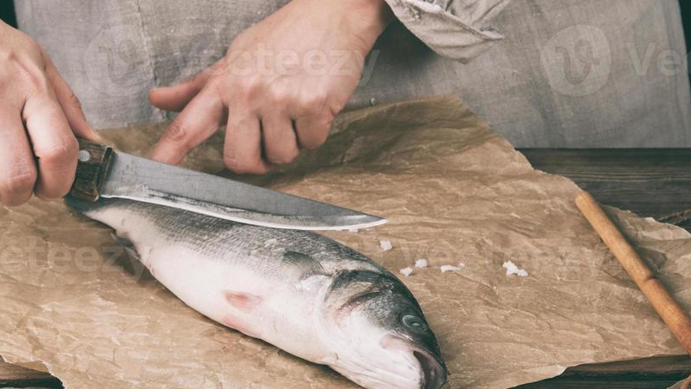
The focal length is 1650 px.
Depth-wise, of pixel x=76, y=24 and the sea bass fish at x=284, y=293, the nearer is the sea bass fish at x=284, y=293.
The distance between the lens and the kitchen knife at x=152, y=182 is 980 millimeters.
From where the picture was taken, the wooden spoon at x=669, y=317 is about 899 millimeters away.
In camera coordinates, pixel x=423, y=231 has a depth of 1021 millimeters.
The segment joining the sea bass fish at x=284, y=293 and pixel x=267, y=115 has a length of 188 millimeters.
The range from the camera to pixel x=306, y=221 is 975 millimeters.
The distance from the camera to pixel x=267, y=115 is 1068 millimeters.
